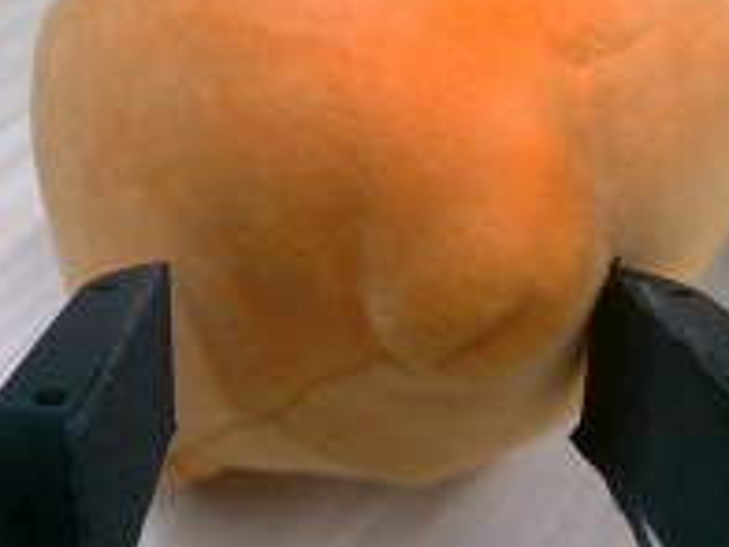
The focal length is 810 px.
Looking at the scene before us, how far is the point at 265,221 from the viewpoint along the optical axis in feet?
0.303

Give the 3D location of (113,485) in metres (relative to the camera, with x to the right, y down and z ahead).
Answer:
(-0.024, 0.021, 0.076)

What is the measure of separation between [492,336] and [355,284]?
26 mm

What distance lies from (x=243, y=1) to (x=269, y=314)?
4.2 cm

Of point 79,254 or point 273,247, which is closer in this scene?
point 273,247

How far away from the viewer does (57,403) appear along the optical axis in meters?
0.070

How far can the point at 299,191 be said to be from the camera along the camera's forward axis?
9.8cm

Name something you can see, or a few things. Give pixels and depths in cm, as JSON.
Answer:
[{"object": "plush toy", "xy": [399, 120], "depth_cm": 8.4}]

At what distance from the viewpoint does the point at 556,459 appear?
170 millimetres

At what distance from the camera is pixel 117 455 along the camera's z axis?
3.08 inches

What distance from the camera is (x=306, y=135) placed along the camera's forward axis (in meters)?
0.095

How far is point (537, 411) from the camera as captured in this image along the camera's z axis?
0.107 metres

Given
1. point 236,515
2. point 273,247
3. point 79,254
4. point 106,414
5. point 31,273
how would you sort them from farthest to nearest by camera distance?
1. point 31,273
2. point 236,515
3. point 79,254
4. point 273,247
5. point 106,414

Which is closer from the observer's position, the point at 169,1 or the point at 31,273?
the point at 169,1

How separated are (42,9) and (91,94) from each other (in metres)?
0.172

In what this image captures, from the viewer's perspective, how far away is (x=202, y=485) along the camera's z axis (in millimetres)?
160

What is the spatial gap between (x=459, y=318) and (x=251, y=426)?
39mm

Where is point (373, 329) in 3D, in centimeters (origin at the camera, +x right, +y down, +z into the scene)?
(0.1, 0.8, 10.9)
